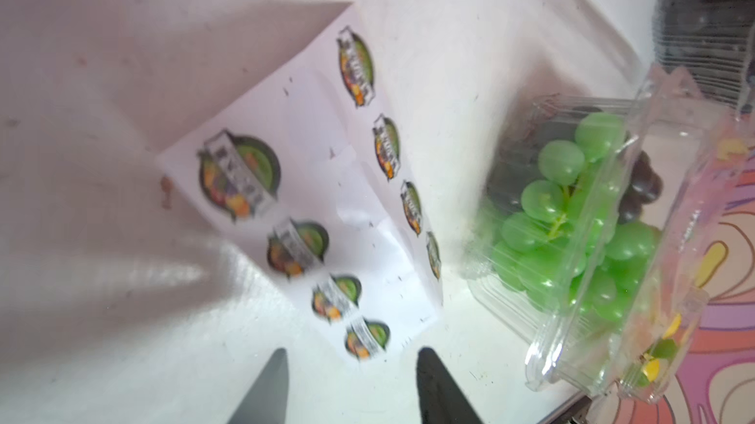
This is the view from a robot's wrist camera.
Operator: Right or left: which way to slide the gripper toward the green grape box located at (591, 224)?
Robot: right
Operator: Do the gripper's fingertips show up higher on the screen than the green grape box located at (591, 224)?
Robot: no
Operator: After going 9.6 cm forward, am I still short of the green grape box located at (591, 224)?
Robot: no
